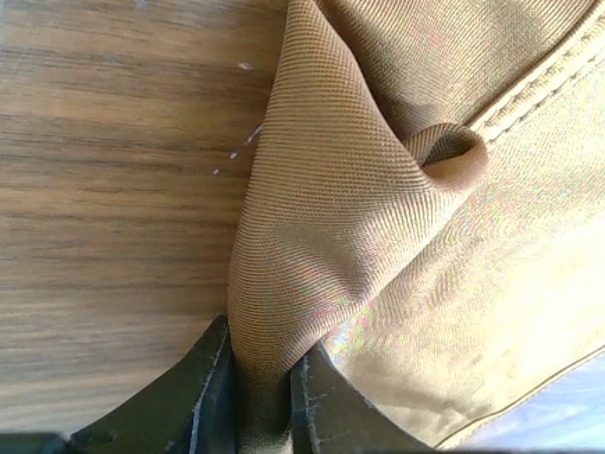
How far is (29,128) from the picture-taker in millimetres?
98

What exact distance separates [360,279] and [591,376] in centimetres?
21.9

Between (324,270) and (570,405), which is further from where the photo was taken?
(570,405)

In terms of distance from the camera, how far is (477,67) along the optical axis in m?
0.116

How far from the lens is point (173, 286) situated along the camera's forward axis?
0.138m

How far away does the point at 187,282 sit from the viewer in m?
0.138

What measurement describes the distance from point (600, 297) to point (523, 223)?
0.257 ft

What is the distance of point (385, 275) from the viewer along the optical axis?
0.117 m

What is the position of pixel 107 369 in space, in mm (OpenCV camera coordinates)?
(-56, 41, 154)

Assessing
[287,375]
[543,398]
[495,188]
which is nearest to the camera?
[287,375]

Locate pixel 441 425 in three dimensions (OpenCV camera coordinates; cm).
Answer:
(6.4, 9.2, 24.9)

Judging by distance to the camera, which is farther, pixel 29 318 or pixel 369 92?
pixel 29 318

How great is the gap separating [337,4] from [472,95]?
4.1 centimetres

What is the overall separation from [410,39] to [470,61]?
0.017m

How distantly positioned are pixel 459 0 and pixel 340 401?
7.6 cm

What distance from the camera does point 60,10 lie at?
8.6cm

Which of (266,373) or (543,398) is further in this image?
(543,398)

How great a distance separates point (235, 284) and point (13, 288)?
0.052 meters

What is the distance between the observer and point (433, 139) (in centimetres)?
12.0

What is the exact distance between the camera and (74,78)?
0.310 feet

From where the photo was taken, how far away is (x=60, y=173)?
4.19 inches

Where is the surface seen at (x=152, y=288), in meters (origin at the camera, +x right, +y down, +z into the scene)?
(-0.038, 0.016, 0.136)

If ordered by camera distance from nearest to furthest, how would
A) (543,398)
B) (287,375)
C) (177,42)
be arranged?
(177,42) → (287,375) → (543,398)
